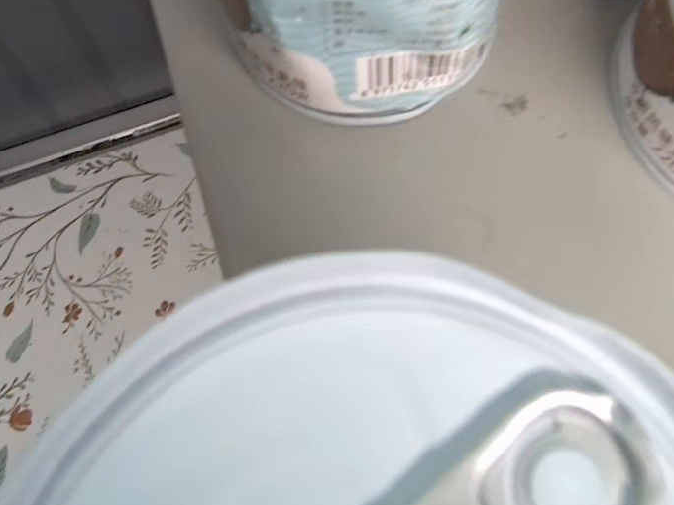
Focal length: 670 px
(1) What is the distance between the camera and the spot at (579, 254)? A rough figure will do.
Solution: The depth is 15 centimetres.
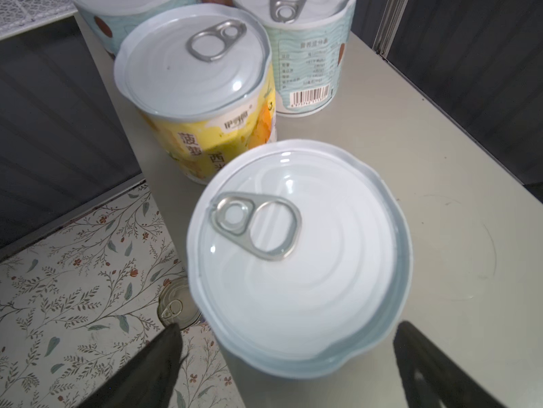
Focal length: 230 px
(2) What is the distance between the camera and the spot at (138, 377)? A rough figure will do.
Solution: The depth is 7 centimetres.
